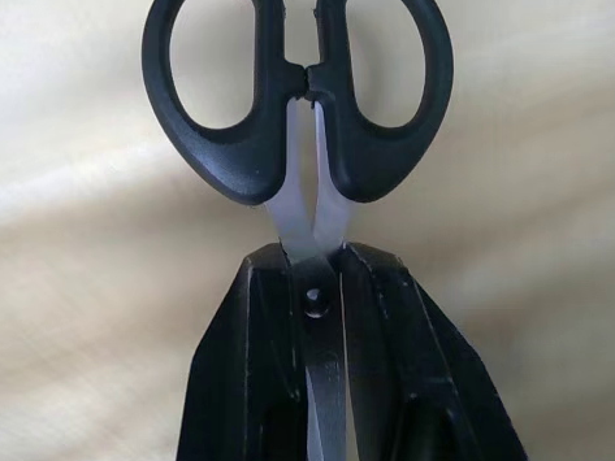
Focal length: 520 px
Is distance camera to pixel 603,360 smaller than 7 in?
Yes
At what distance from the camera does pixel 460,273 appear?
5.9 in
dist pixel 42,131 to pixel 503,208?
5.8 in
